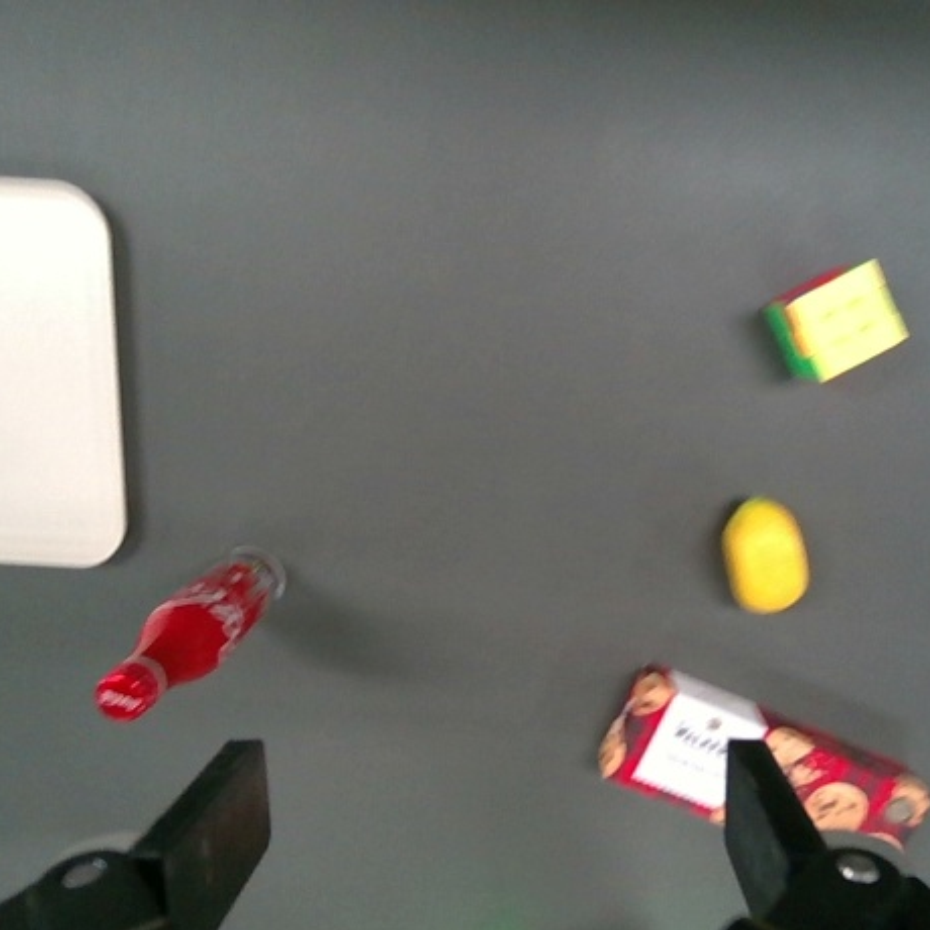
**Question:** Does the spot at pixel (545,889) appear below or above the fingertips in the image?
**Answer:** below

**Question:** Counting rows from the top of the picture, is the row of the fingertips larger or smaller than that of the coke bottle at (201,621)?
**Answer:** larger

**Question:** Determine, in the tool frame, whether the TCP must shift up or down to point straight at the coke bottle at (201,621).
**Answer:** down

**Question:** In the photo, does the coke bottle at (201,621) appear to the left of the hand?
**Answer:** yes

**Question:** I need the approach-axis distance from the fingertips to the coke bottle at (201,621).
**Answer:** 0.313 m

